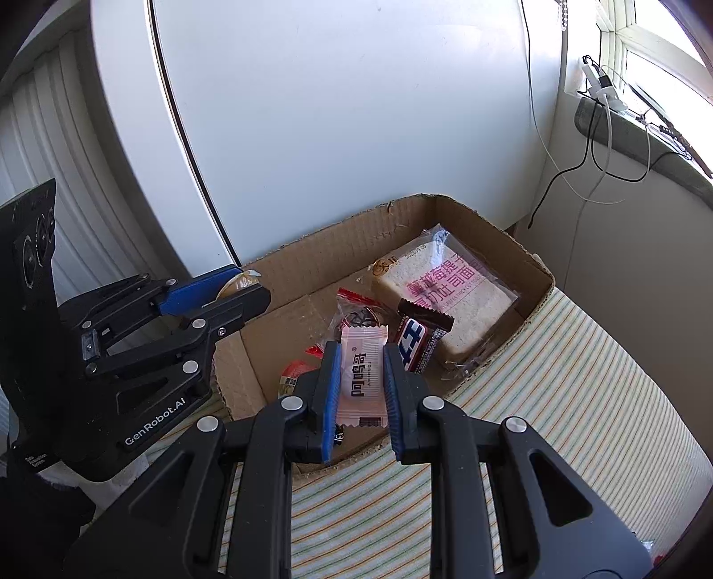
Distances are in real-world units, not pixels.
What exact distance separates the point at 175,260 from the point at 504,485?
240mm

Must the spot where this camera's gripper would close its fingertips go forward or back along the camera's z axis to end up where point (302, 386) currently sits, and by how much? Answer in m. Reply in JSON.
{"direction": "back", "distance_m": 0.041}

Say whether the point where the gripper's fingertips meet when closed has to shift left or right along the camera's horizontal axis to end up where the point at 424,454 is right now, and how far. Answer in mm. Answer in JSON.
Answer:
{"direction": "right", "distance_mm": 17}

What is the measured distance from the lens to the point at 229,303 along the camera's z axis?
133 millimetres

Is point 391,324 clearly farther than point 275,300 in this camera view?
No

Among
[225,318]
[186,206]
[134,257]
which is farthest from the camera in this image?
[134,257]

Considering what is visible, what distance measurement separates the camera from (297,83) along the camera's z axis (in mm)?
160

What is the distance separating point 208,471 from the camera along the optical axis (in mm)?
47

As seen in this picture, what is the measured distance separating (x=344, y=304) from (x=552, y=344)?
0.205 meters

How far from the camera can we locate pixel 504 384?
19.5 centimetres

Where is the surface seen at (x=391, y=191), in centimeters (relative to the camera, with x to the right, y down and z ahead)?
(3.7, -9.7, 28.1)

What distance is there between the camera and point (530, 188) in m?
0.473

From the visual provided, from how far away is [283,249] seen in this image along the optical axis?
0.768 feet

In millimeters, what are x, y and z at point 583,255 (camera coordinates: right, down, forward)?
(477, -55, 434)

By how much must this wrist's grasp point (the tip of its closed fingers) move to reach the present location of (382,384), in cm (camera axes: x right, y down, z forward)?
(0.9, 0.6, -2.1)

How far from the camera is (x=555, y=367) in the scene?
196 mm

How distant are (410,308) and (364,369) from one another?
89mm

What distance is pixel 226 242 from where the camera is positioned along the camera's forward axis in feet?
0.689

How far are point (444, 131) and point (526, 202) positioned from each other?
356 millimetres

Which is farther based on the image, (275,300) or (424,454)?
(275,300)

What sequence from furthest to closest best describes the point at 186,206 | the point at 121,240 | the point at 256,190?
the point at 121,240
the point at 256,190
the point at 186,206

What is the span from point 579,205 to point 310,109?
1.732 ft

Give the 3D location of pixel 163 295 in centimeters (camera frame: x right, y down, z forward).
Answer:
(-11.5, 0.8, 13.3)

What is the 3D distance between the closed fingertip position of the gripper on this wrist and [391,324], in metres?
0.107

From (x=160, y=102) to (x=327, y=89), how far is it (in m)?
0.125

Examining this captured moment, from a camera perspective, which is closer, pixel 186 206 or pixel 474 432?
pixel 474 432

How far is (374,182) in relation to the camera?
0.262 meters
